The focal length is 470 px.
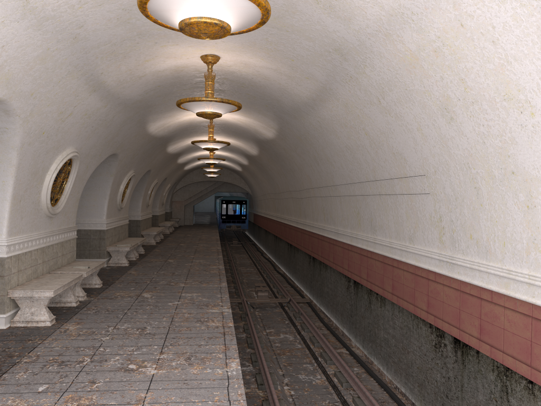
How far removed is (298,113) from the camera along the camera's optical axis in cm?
895

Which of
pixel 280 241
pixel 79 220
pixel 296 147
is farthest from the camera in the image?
pixel 280 241

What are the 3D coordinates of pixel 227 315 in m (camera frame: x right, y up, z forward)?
(-0.67, -1.77, 7.35)

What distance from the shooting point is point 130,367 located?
502 cm

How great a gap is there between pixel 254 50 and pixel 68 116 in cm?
291

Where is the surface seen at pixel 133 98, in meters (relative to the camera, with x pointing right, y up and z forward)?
(-2.46, 1.88, 8.39)

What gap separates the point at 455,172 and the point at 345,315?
19.0 ft

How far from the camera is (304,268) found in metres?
14.8

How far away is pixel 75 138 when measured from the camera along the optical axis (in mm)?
7834

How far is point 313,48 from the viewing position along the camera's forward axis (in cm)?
587

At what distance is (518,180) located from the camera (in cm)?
409

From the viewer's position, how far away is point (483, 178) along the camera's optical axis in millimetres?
4608

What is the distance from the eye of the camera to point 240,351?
882 cm

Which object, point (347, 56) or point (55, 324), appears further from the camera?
point (55, 324)

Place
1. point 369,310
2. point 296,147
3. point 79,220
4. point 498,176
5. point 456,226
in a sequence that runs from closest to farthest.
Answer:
point 498,176 → point 456,226 → point 369,310 → point 296,147 → point 79,220

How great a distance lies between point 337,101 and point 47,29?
3995 millimetres

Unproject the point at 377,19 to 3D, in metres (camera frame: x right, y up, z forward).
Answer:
(1.02, 1.74, 4.45)

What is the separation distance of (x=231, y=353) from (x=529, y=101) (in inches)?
159

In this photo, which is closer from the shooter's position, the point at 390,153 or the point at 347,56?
the point at 347,56

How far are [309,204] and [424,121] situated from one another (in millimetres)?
8189

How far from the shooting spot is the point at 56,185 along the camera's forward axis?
7.98 meters

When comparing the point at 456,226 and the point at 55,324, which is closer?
the point at 456,226

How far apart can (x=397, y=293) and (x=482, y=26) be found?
4465mm
